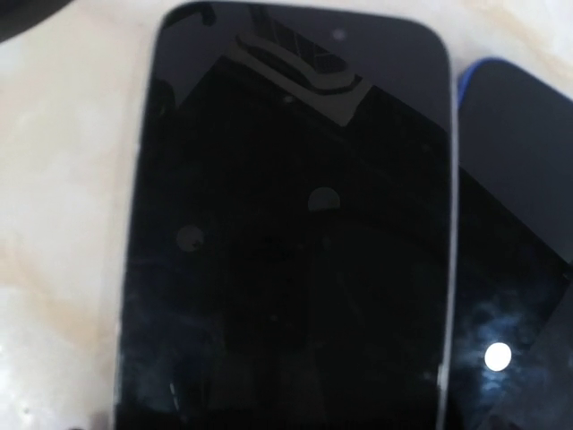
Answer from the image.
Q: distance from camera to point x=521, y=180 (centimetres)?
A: Point x=521, y=180 has a depth from the camera of 10.6 centimetres.
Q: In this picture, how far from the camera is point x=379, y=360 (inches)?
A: The camera is separated from point x=379, y=360 by 3.7 inches.
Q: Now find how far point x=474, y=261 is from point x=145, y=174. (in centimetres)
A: The actual distance between point x=145, y=174 and point x=474, y=261 is close to 7.8 centimetres.
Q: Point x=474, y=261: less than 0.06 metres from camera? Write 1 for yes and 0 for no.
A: 0
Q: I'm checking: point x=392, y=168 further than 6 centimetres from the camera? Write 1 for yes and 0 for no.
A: 1
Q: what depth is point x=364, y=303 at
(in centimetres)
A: From the lens, point x=364, y=303 is about 9.6 centimetres away.
